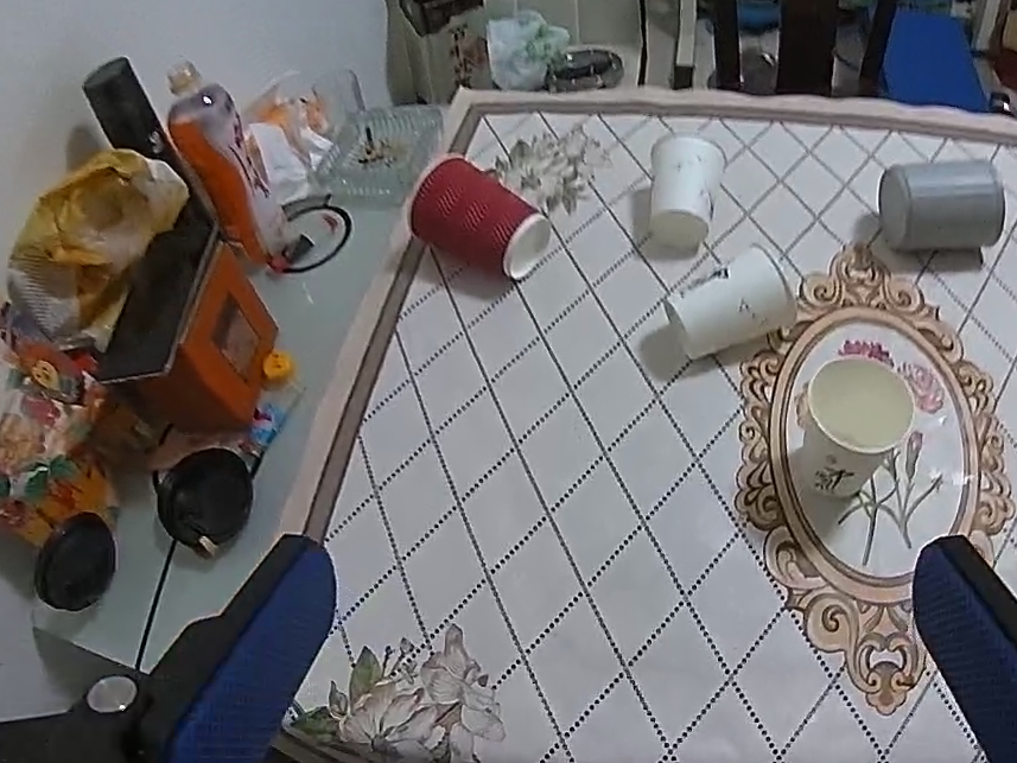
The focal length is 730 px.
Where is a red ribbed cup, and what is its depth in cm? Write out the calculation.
Location: (478, 217)
Endpoints: (423, 178), (531, 268)
Span in pixels = √((531 - 423)² + (268 - 178)²) = 141 px
Actual span ≈ 11.4 cm
Depth = focal length × actual span / span in pixels = 730 × 11.4 / 141 = 59.0 cm
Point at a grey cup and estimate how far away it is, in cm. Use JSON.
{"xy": [944, 204], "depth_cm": 52.8}
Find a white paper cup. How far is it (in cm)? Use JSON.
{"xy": [855, 426], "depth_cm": 39.2}
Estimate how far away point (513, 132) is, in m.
0.714
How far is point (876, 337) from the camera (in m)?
0.521
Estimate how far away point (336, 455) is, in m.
0.485
